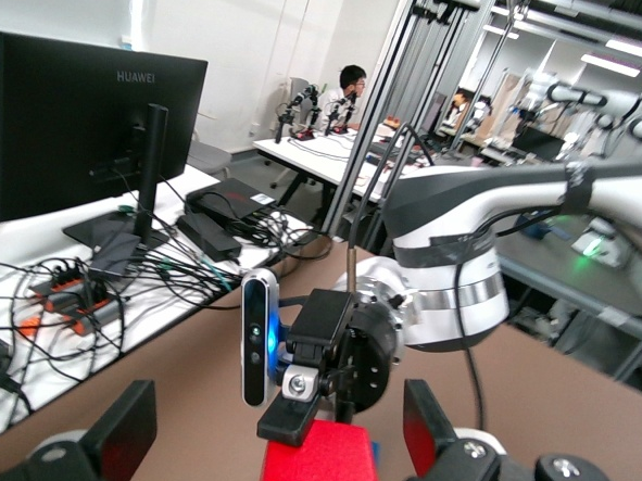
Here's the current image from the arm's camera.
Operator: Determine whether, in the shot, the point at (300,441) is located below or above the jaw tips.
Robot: below
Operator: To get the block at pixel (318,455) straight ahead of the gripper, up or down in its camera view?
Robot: down
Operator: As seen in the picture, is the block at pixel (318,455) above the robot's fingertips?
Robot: no
